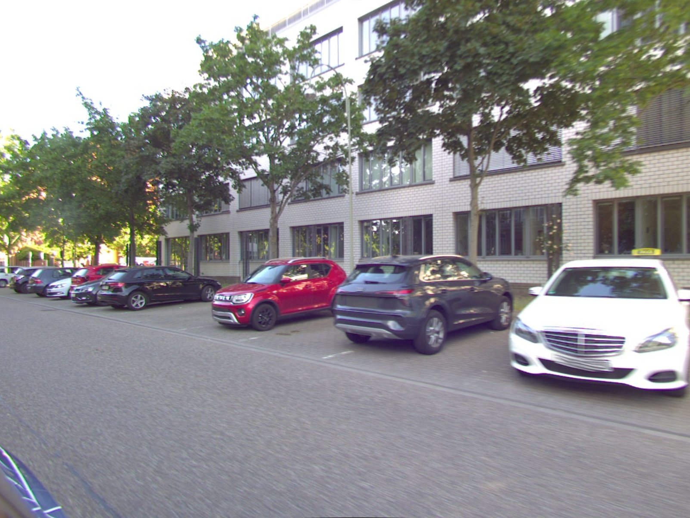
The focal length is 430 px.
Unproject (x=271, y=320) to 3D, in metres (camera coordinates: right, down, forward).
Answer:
(-1.68, 1.38, 9.89)

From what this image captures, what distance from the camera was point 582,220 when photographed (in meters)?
15.4

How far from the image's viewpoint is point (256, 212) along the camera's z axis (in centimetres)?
2884

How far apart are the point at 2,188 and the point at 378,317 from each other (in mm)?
39057

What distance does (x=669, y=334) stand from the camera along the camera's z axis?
4297mm

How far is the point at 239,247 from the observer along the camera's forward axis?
30570mm

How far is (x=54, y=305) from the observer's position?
17.6m

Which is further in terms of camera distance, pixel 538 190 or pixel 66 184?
pixel 66 184

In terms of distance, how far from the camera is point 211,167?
2247 cm

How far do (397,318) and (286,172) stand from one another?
11617 mm

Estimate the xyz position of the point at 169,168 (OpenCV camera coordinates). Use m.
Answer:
(-8.07, -4.03, 20.13)

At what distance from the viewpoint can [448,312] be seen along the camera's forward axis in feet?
23.7

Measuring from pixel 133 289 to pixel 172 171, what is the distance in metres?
7.65

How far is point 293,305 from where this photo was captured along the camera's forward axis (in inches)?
406

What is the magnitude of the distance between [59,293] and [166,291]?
7809 millimetres

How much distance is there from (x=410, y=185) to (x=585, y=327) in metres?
16.4

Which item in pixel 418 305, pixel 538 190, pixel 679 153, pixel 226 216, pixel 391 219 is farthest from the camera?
pixel 226 216

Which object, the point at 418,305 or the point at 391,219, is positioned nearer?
the point at 418,305

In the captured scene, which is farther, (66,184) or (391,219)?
(66,184)

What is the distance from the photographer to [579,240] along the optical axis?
607 inches

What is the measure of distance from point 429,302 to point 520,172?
1255 centimetres

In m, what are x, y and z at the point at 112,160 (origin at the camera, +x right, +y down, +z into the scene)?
(-12.26, -5.07, 23.19)

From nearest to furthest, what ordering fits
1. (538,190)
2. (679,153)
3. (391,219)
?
(679,153)
(538,190)
(391,219)
